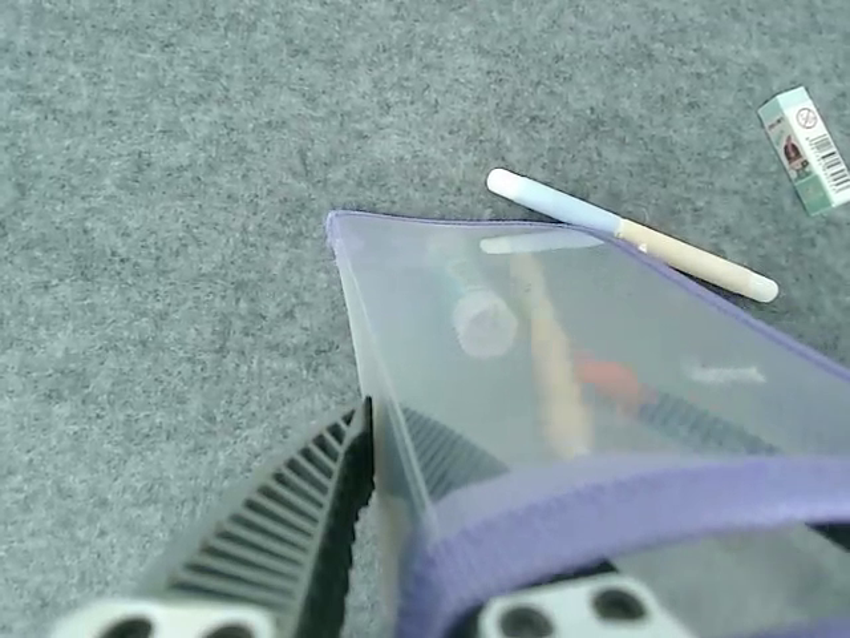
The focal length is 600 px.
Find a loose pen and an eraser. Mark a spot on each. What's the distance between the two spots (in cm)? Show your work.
Loose pen: at (626, 233), depth ≈ 27.2 cm
Eraser: at (802, 129), depth ≈ 28.3 cm
Difference across the image ≈ 10.0 cm
Depth difference = 28.3 − 27.2 = 1.1 cm
Distance = √(difference across the image² + depth difference²) = √(10.0² + 1.1²) = 10.1 cm
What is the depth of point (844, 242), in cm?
29.1
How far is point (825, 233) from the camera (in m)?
0.291
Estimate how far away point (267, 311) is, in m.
0.262
